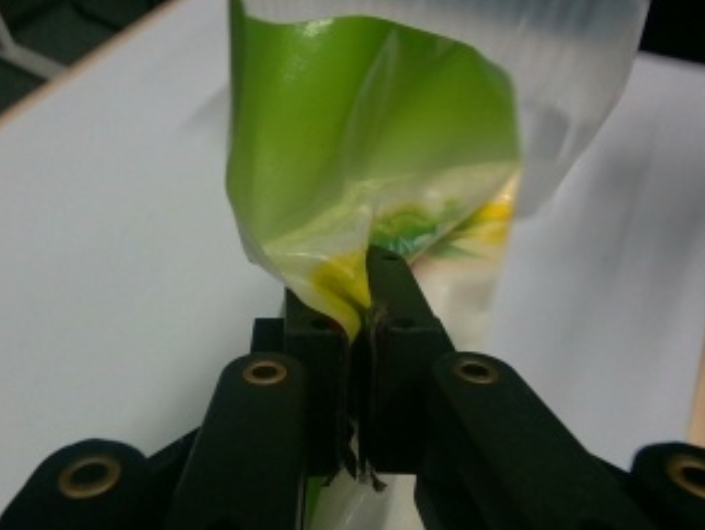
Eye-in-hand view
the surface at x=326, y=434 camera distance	8 cm
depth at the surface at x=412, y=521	24 cm
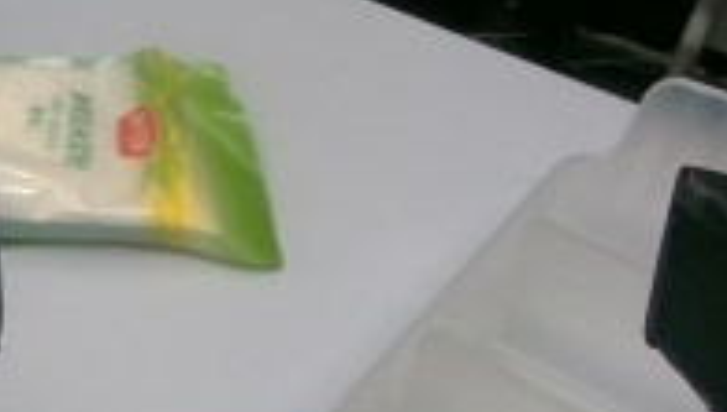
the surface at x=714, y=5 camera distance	169 cm
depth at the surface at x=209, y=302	32 cm
